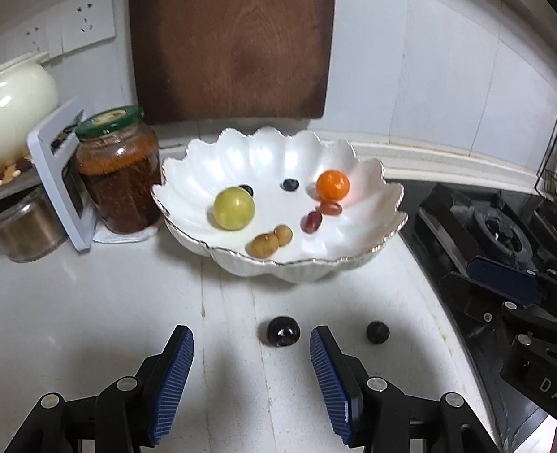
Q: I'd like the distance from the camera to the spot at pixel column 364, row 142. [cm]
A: 46.8 cm.
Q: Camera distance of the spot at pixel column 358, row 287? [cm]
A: 27.4 cm.
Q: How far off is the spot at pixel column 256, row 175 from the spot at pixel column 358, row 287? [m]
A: 0.218 m.
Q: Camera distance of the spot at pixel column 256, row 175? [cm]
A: 39.9 cm.
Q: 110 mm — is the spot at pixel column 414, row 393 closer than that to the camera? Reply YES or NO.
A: NO.
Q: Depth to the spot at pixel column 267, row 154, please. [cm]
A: 41.0 cm.
